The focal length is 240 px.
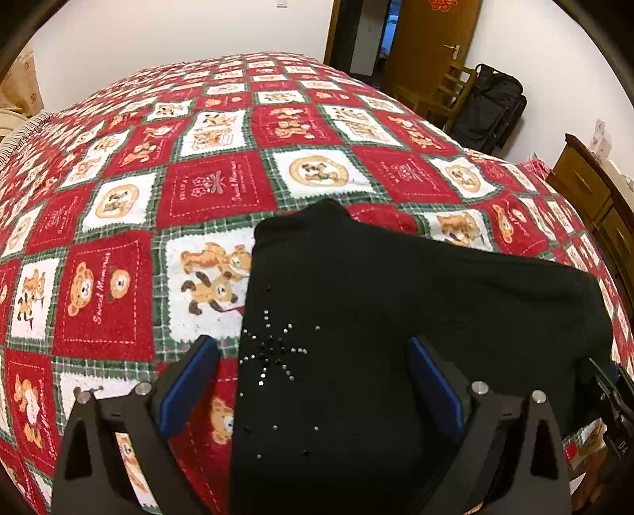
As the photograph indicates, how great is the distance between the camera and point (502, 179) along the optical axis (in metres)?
0.243

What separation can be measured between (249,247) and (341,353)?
0.090 meters

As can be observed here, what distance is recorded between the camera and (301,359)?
0.098 metres

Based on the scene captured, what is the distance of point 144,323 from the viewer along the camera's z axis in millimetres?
115

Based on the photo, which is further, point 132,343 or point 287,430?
point 132,343

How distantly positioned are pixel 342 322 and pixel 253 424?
60 mm

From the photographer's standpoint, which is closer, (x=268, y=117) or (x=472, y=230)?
(x=472, y=230)

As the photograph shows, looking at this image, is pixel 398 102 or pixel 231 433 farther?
pixel 398 102

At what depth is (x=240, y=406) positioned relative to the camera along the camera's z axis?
0.090 metres

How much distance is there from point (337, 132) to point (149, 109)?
1.142 feet

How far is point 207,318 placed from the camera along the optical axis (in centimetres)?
12.4

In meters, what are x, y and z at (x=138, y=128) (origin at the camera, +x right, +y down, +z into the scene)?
(-0.259, -0.214, 0.252)

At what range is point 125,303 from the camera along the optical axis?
11.9 cm

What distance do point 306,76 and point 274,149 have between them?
41.8 cm

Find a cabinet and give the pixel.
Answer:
(591, 190)

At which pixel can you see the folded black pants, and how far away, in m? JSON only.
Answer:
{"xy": [396, 317], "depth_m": 0.107}

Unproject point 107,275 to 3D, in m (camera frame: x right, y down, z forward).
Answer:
(-0.141, 0.004, 0.126)

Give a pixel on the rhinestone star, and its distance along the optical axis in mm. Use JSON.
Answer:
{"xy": [274, 350], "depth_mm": 101}

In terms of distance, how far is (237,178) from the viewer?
191 millimetres

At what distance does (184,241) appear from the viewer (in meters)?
0.150
